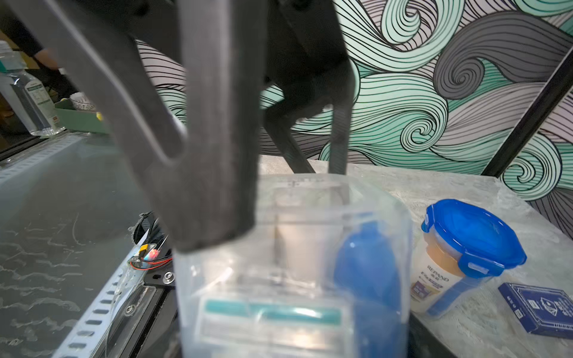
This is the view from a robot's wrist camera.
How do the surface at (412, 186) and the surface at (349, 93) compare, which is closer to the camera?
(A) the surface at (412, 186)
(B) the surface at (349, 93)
B
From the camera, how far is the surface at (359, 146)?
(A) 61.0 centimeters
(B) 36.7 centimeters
A
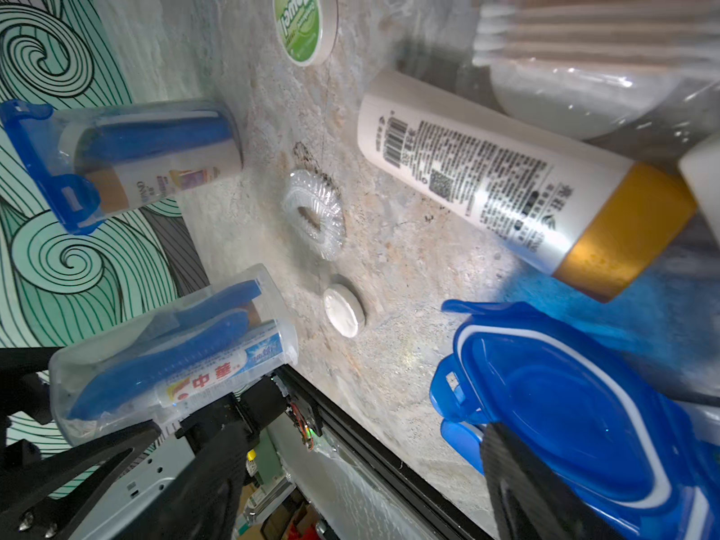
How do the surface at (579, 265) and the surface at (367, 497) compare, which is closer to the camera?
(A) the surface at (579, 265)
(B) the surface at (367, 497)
A
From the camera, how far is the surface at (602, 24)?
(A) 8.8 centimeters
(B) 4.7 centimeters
A
